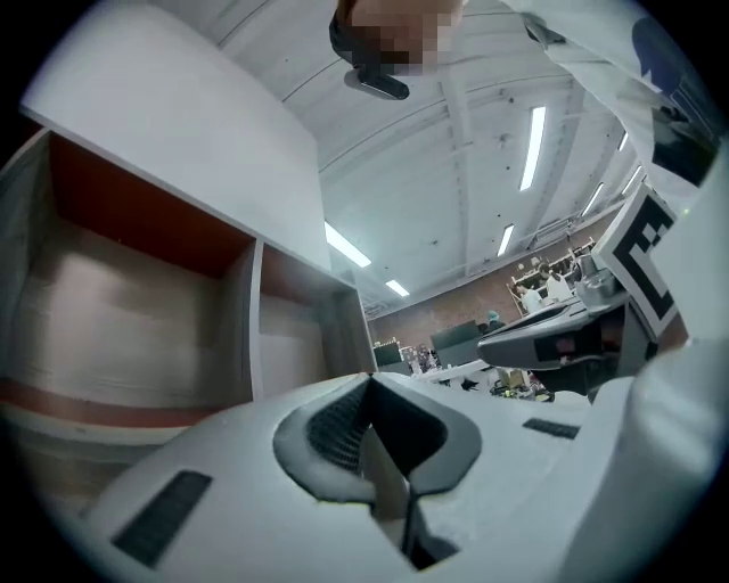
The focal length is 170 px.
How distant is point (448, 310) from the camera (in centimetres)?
468.7

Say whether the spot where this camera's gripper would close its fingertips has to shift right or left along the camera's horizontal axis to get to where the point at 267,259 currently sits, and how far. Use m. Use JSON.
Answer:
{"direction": "left", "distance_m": 0.158}

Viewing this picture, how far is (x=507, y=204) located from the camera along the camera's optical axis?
2573mm

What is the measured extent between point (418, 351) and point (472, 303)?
300.6cm

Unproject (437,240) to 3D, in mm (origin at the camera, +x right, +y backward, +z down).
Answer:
(1415, -3236, -1021)

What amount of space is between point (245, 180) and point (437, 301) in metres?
5.16

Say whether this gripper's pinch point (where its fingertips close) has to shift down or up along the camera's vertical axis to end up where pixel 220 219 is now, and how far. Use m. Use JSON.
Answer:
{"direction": "up", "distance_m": 0.138}

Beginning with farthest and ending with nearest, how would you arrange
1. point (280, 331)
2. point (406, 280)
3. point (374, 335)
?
point (374, 335)
point (406, 280)
point (280, 331)

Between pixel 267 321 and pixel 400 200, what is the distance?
2.47 metres

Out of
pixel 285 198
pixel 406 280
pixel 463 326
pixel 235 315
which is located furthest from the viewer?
pixel 406 280

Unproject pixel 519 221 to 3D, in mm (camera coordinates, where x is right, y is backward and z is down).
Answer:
(3569, -3077, -1646)

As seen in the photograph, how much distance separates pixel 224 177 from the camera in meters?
0.30

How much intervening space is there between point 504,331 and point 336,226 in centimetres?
254.5

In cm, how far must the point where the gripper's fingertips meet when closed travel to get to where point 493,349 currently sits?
9.8

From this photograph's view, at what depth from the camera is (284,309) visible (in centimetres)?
35.0

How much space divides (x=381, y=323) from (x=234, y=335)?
17.549 feet

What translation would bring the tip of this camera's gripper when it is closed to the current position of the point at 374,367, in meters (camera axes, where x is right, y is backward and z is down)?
(0.006, -0.230, 0.104)

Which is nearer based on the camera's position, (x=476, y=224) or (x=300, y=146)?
(x=300, y=146)

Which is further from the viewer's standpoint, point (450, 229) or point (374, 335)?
point (374, 335)

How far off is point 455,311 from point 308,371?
5.02 m

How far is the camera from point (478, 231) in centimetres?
317.6

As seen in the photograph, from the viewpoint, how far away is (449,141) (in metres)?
1.54

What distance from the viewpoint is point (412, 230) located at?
286.8 cm

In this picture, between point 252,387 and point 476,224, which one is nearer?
point 252,387

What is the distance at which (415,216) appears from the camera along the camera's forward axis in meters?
2.59

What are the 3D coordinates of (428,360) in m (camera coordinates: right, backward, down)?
(0.920, -2.398, 1.034)

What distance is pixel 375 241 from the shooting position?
293.3cm
